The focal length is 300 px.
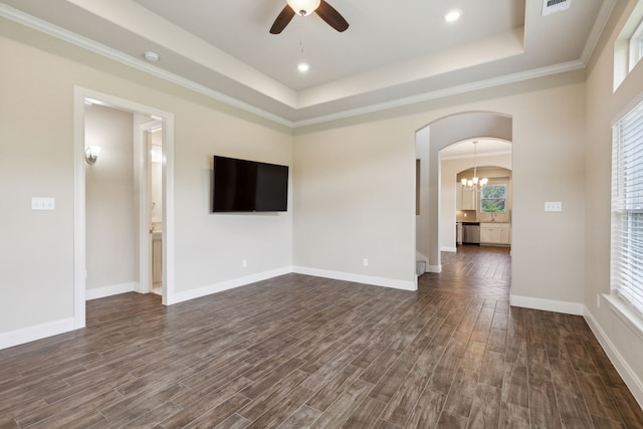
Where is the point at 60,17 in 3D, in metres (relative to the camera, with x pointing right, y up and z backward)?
(-2.34, 1.77, -2.67)

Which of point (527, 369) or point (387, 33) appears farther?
point (387, 33)

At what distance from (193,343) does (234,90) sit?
11.0ft

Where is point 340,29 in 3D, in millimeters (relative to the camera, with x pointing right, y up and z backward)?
(173, 1719, -2768)

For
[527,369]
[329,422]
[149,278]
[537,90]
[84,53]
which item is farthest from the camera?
[149,278]

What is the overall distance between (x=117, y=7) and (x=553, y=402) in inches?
185

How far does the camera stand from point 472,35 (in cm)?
339

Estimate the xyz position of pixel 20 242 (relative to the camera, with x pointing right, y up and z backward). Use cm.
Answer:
(-275, -26, -272)

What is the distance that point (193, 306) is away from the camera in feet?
12.4

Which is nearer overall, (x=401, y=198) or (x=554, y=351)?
(x=554, y=351)

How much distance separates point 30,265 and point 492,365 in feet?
13.7

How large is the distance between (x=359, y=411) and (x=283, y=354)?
0.93m

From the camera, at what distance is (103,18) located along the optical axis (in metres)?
2.68

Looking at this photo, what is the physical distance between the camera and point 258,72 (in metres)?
4.30

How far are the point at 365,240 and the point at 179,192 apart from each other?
9.62ft

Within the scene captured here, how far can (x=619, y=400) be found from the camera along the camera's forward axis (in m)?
1.93

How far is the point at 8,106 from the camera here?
263 cm

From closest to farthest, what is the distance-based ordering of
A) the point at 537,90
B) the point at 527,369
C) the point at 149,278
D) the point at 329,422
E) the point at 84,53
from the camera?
the point at 329,422
the point at 527,369
the point at 84,53
the point at 537,90
the point at 149,278

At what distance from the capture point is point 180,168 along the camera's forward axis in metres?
3.98

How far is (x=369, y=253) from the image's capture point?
4.98 meters

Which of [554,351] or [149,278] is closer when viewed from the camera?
[554,351]

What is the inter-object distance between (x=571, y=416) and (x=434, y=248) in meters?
4.31

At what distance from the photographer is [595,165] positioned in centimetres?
305
